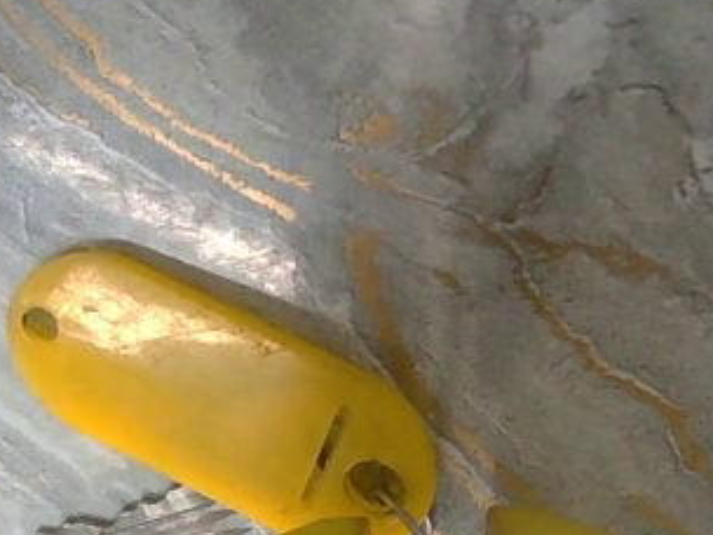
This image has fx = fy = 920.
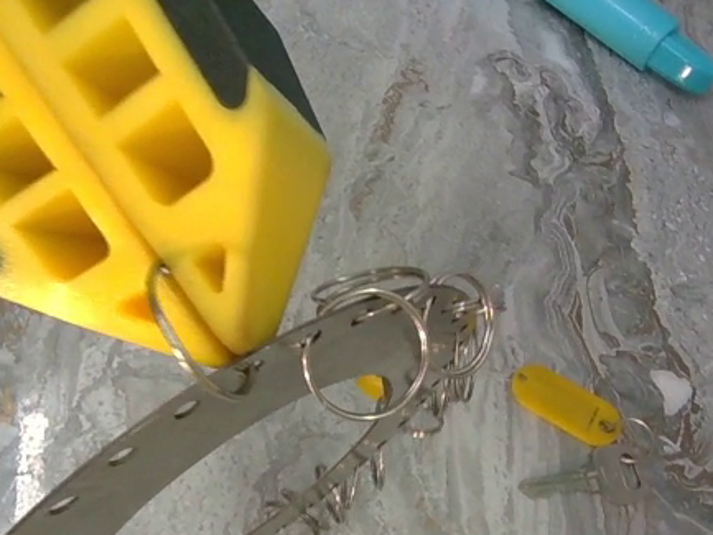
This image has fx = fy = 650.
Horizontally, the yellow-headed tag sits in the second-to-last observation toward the left.
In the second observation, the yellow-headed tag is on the right.
